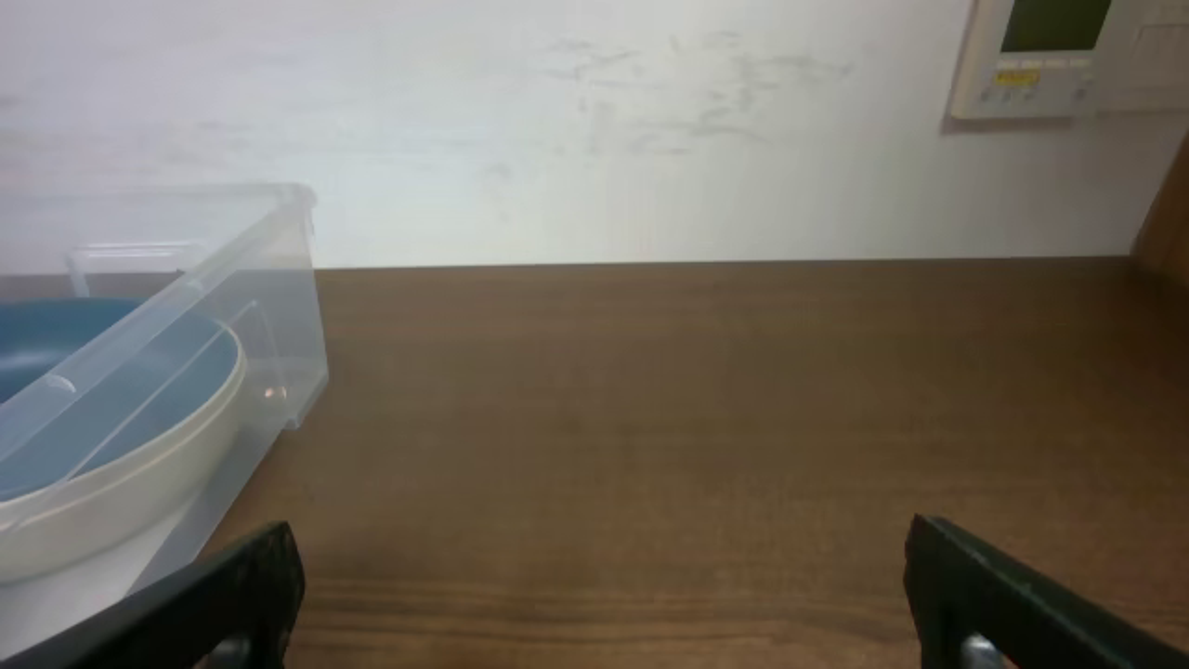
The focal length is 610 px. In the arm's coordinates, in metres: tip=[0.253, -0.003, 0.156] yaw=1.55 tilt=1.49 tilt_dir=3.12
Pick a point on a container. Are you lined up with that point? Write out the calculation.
Container: at (162, 350)
Spot straight below the gripper: below the picture
Gap right in the picture ~ -0.182 m
Gap up in the picture ~ 0.152 m
Picture right, in the arm's axes = (cos(yaw), sin(yaw)) = (cos(1.55), sin(1.55)) = (0.021, 1.000)
Picture up, in the arm's axes = (-sin(yaw), cos(yaw)) = (-1.000, 0.021)
Move = gap right * picture right + gap up * picture up = -0.182 * (0.021, 1.000) + 0.152 * (-1.000, 0.021) = (-0.156, -0.179) m
Target = tip + move = (0.253, -0.003) + (-0.156, -0.179) = (0.097, -0.182) m
Length of the move = sqrt((-0.156)**2 + (-0.179)**2) = 0.237 m
Lined up (within 0.02 m)? 0.237 >= 0.02, so no
